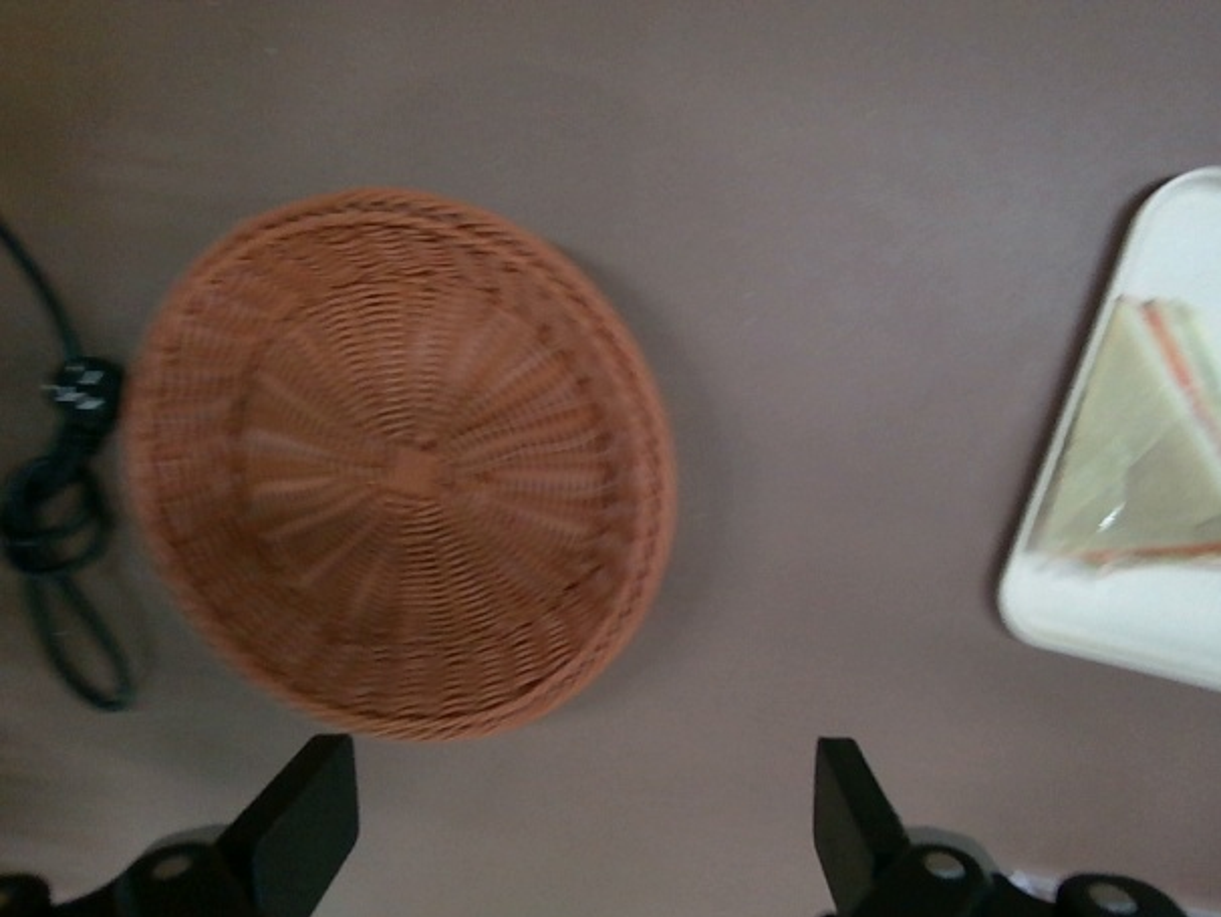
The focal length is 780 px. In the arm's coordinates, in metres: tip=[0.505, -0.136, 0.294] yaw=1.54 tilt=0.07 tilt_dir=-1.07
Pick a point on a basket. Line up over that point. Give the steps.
Basket: pixel (399, 464)
Going straight down, the gripper lands at: (653, 501)
Offset right in the image ~ -0.147 m
Offset up in the image ~ 0.012 m
Image right, in the arm's axes = (cos(yaw), sin(yaw)) = (cos(1.54), sin(1.54)) = (0.031, 1.000)
Image up, in the arm's axes = (-sin(yaw), cos(yaw)) = (-1.000, 0.031)
Move = offset right * image right + offset up * image up = -0.147 * (0.031, 1.000) + 0.012 * (-1.000, 0.031) = (-0.017, -0.147) m
New position = tip + move = (0.505, -0.136) + (-0.017, -0.147) = (0.488, -0.283) m
Length of the move = sqrt((-0.017)**2 + (-0.147)**2) = 0.148 m
Lined up before the move (within 0.02 m)? 0.148 >= 0.02, so no
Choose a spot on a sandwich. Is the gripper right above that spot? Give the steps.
Sandwich: pixel (1161, 474)
Going straight down, the gripper lands at: (653, 501)
Offset right in the image ~ 0.281 m
Offset up in the image ~ 0.003 m
Image right, in the arm's axes = (cos(yaw), sin(yaw)) = (cos(1.54), sin(1.54)) = (0.031, 1.000)
Image up, in the arm's axes = (-sin(yaw), cos(yaw)) = (-1.000, 0.031)
Move = offset right * image right + offset up * image up = 0.281 * (0.031, 1.000) + 0.003 * (-1.000, 0.031) = (0.006, 0.281) m
New position = tip + move = (0.505, -0.136) + (0.006, 0.281) = (0.511, 0.145) m
Length of the move = sqrt(0.006**2 + 0.281**2) = 0.281 m
Lined up (within 0.02 m)? 0.281 >= 0.02, so no
